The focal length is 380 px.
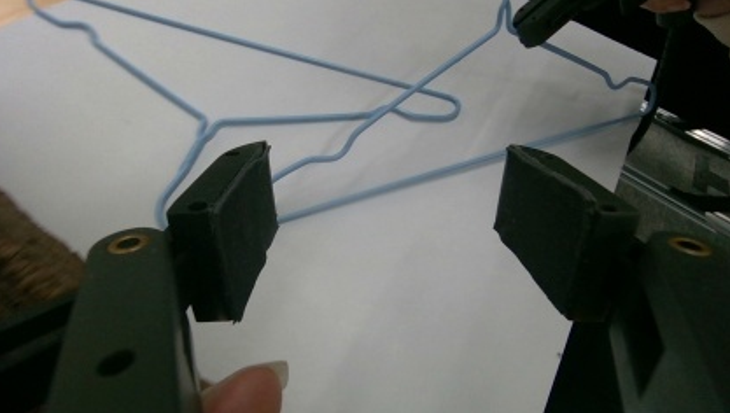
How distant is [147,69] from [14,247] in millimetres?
249

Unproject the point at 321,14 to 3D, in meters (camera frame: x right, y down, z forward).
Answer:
(-0.045, -0.198, 0.390)

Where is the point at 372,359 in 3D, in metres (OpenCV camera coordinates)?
(0.004, 0.093, 0.229)

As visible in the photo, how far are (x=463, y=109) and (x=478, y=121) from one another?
19 millimetres

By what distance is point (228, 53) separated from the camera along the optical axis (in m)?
0.340

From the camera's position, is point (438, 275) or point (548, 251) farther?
point (438, 275)

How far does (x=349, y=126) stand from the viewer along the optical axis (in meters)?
0.320

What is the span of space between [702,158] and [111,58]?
170.0 cm

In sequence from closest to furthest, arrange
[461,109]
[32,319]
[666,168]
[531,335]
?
[32,319] < [531,335] < [461,109] < [666,168]

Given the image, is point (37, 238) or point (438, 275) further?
point (438, 275)

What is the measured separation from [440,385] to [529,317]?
0.269 feet

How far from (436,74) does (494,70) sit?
0.067 m

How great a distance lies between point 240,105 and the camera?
312 millimetres

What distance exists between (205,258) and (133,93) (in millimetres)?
284

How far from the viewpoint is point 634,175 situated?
1.189 metres

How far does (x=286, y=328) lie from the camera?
0.753 feet

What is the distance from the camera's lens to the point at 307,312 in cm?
23.7

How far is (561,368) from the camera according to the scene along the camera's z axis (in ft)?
0.881

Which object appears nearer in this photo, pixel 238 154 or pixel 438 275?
pixel 238 154

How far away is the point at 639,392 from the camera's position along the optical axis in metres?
0.064

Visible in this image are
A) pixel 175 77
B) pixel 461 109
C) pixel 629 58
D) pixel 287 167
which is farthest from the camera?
pixel 629 58

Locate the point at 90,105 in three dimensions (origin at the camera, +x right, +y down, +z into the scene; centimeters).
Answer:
(-20.8, -7.6, 28.6)

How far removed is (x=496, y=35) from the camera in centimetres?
42.4
